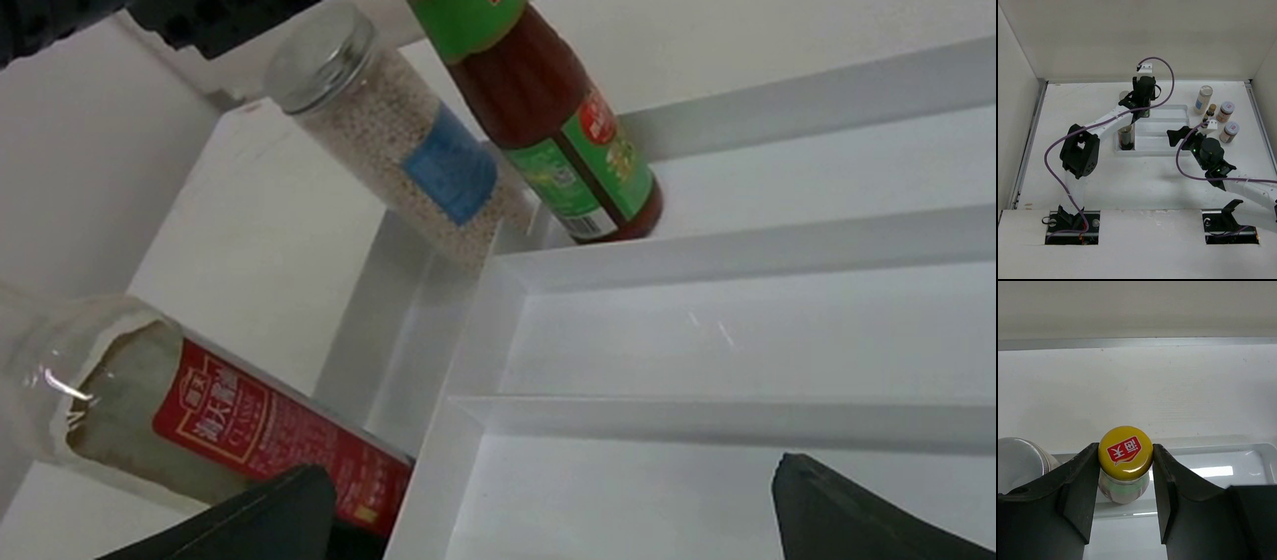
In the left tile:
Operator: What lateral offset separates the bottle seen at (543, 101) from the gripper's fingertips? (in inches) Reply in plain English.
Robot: Looks like 0.3 in left.
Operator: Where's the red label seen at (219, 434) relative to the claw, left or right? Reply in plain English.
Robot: Left, that's it.
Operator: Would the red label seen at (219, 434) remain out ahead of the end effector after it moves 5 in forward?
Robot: No.
